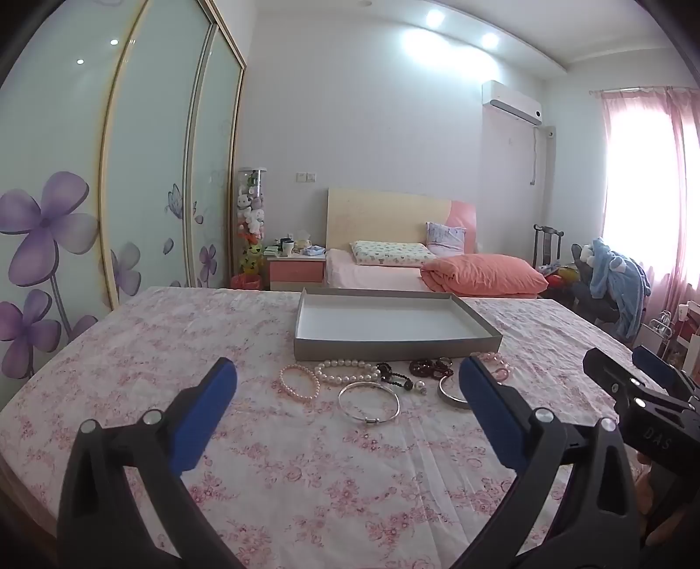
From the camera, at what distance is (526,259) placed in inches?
111.37

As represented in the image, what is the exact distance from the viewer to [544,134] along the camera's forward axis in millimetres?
2338

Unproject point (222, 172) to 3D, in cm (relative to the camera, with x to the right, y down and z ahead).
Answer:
(-105.3, -94.0, 192.2)

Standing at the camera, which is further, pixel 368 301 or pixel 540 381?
pixel 368 301

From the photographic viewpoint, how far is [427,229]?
241.2 cm

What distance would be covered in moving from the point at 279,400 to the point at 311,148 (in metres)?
2.35

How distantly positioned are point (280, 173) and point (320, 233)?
0.67 metres

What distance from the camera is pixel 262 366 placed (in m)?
0.34

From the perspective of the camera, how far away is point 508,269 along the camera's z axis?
4.522ft

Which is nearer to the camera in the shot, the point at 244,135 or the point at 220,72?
the point at 220,72

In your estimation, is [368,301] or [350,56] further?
[350,56]

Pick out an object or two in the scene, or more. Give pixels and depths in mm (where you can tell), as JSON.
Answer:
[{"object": "pink bead bracelet", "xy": [300, 380]}, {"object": "thin plain silver bangle", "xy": [368, 403]}, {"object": "wrinkled pink floral cloth", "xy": [154, 351], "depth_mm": 319}, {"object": "white pearl strand", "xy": [347, 371]}]

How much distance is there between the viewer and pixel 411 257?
2.05 m

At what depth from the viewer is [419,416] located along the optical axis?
26.7cm

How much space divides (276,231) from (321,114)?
3.851 feet

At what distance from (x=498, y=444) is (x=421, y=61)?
311.0 centimetres

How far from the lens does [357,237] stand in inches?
94.29

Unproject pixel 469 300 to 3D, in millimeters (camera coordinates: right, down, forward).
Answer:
(304, 39, 632)
